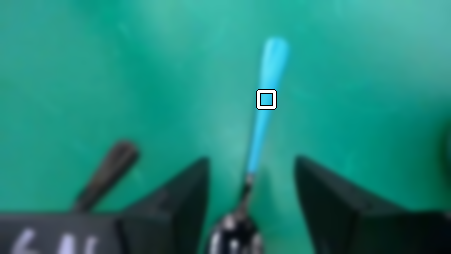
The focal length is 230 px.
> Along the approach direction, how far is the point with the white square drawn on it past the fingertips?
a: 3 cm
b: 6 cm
b: 6 cm
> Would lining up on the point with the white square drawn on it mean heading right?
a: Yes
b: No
a: Yes
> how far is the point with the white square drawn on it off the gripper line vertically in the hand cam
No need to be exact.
up: 2 cm
